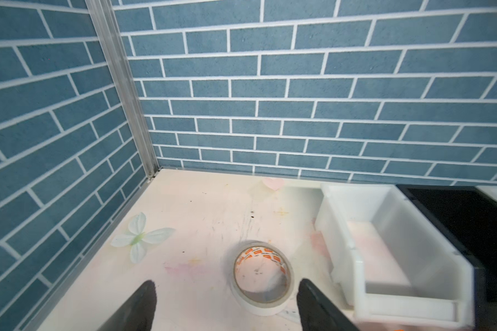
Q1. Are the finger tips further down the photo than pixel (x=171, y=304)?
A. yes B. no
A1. B. no

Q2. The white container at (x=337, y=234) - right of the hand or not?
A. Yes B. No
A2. A. Yes

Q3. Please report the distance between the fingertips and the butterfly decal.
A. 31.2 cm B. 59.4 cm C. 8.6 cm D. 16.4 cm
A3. A. 31.2 cm

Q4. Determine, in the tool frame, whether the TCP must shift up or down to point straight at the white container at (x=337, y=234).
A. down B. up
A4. A. down

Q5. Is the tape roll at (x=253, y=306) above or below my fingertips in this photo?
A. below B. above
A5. A. below

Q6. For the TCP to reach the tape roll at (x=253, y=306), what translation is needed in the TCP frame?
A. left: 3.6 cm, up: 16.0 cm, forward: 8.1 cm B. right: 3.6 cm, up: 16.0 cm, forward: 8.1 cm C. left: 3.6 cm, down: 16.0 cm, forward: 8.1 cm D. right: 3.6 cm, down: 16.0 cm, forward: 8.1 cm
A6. D. right: 3.6 cm, down: 16.0 cm, forward: 8.1 cm

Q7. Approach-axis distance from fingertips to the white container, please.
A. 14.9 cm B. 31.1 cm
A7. A. 14.9 cm

